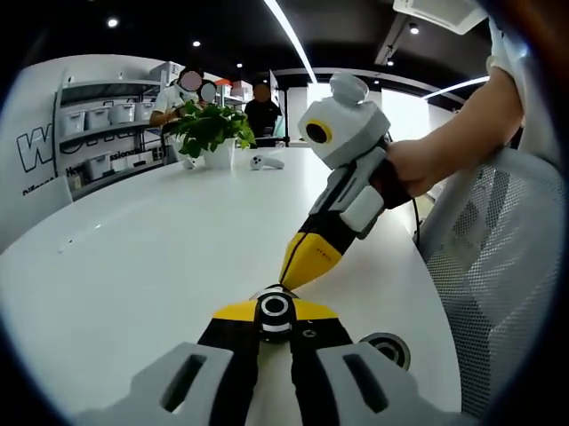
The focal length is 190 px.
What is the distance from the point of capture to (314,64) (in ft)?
11.555

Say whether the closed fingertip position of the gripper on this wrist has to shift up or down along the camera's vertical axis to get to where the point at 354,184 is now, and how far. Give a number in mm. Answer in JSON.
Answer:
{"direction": "up", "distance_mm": 83}

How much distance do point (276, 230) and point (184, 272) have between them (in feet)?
0.453

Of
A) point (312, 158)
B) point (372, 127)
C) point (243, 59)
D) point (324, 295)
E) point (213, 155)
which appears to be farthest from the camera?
point (243, 59)

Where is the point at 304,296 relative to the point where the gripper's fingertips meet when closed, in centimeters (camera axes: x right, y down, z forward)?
(1.7, 1.1, 3.7)

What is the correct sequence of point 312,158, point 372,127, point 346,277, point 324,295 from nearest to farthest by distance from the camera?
point 372,127 < point 324,295 < point 346,277 < point 312,158

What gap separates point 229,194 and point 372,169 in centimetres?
34.5

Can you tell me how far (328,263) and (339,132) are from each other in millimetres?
106

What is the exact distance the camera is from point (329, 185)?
179 millimetres

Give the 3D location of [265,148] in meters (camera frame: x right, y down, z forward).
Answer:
(-0.144, -0.644, 1.689)

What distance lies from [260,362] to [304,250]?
0.085 metres

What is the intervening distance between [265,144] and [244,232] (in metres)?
1.909

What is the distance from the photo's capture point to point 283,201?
1.221 feet

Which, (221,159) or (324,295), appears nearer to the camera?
(324,295)

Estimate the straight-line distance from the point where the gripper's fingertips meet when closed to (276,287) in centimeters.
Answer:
2.5

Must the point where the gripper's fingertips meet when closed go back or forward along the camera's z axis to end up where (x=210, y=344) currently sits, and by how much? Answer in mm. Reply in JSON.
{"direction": "back", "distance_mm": 55}

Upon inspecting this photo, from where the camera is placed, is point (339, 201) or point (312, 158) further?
point (312, 158)

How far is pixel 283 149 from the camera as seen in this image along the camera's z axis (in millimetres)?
1590

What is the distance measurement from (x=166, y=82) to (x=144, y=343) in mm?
2809

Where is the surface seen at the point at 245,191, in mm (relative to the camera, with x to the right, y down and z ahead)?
(-83, -61, 438)

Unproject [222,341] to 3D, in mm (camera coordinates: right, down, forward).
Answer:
(-25, 53, 65)

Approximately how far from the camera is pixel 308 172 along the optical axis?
638 millimetres

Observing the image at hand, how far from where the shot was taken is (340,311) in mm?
134

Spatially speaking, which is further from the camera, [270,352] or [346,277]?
[346,277]

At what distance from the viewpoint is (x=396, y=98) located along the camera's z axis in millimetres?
4011

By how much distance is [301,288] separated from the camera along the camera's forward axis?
161mm

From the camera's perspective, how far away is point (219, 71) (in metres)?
3.131
